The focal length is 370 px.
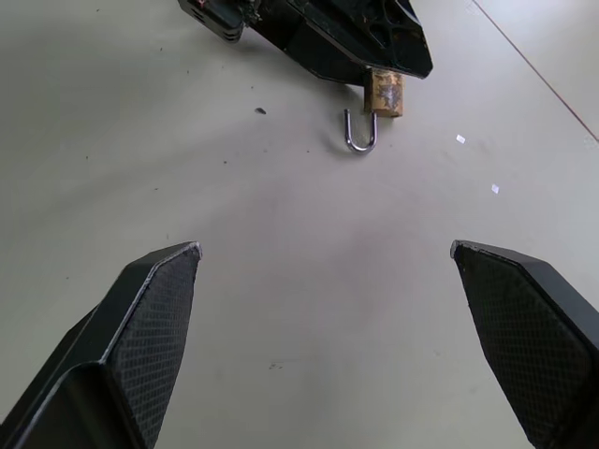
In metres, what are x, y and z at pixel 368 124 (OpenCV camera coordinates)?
(0.039, -0.052, 0.194)

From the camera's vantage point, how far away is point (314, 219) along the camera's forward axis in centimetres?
16.9

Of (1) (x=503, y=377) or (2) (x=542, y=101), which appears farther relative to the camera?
(2) (x=542, y=101)

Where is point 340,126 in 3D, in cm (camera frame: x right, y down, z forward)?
(2.3, -5.0, 19.1)

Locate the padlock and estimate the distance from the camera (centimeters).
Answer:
(383,94), 19.6 centimeters

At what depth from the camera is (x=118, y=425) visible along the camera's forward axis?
61mm

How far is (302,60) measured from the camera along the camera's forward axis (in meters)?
0.19

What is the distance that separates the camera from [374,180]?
18.4cm

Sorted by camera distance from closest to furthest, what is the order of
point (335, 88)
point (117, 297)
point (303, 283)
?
point (117, 297) < point (303, 283) < point (335, 88)

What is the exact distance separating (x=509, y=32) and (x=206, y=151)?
0.733 feet

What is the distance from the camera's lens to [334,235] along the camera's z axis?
0.17m

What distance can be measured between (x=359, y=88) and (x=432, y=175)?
0.06 meters

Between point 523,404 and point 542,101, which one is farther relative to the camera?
point 542,101

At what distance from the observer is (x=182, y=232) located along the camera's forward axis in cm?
15.4

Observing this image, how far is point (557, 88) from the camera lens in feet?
0.79

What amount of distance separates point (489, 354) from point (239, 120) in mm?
145

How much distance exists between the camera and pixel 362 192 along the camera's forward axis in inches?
7.10

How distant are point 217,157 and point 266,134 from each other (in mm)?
27
